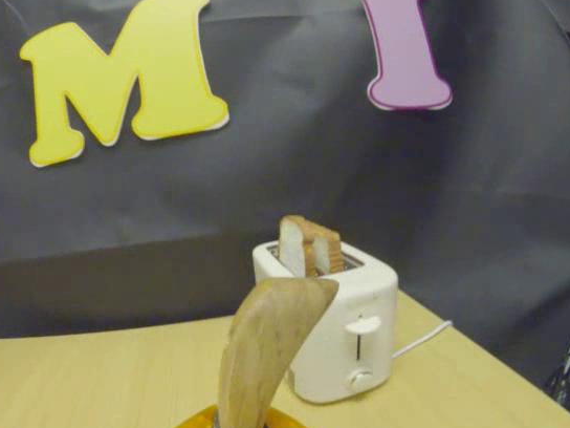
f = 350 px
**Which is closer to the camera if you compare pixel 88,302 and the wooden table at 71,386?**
the wooden table at 71,386

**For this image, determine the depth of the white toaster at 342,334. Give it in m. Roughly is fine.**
0.31 meters

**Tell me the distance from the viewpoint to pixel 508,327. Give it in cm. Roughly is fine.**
54 centimeters

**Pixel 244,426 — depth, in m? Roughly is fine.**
0.09 meters

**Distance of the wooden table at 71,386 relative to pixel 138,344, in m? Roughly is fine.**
0.14 meters

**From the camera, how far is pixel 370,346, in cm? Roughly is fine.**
33 centimeters

